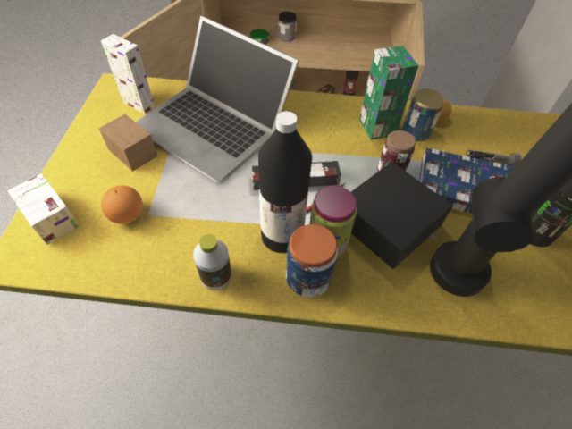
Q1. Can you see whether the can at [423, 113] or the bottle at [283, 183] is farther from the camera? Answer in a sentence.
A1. Comparing the can at [423, 113] with the bottle at [283, 183], the object at greater depth is the can.

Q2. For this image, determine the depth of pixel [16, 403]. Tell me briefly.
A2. In camera coordinates, pixel [16, 403] has a depth of 1446 mm.

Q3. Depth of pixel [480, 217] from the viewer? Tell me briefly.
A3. Pixel [480, 217] lies at roughly 631 mm from the camera.

